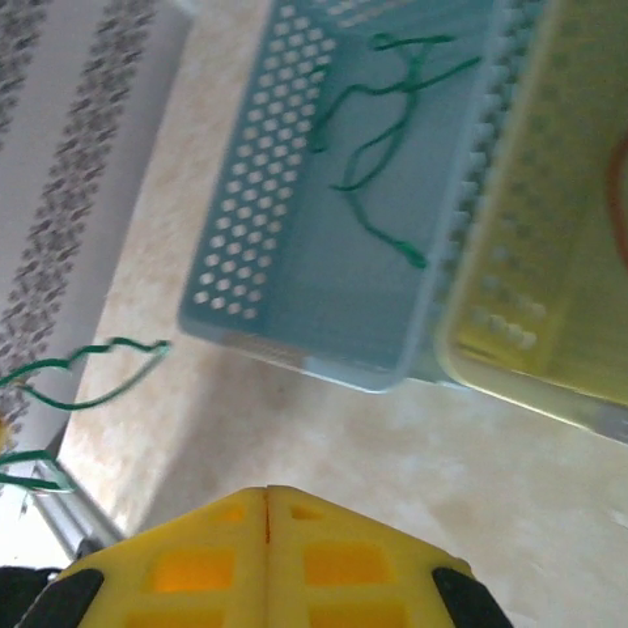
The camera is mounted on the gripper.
So is the yellow basket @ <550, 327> left of the fingers, or right of them?
A: right B: left
Answer: A
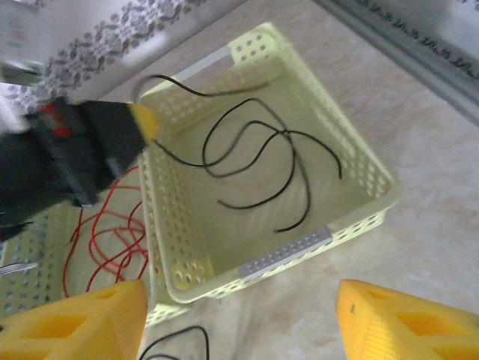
So is the yellow basket @ <217, 249> left of the fingers, or right of them?
A: left B: right
Answer: A
